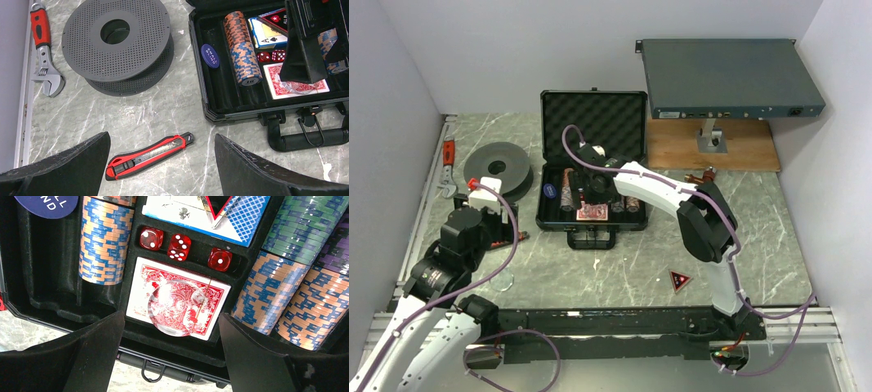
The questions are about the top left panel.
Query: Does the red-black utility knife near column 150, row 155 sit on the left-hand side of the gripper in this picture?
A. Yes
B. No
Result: A
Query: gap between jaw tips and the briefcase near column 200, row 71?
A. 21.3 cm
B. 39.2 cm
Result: A
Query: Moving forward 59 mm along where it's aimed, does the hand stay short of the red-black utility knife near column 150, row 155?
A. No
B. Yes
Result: B
